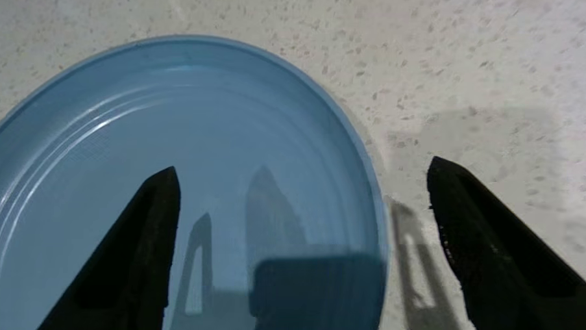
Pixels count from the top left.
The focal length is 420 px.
> How far into the scene is the light-blue plate near (94, 187), counting from the camera?
0.199 m.
> Report the depth value at the spot at pixel (276, 297).
0.165 m.
> What is the distance between the camera and the spot at pixel (285, 151)?
0.184 m.
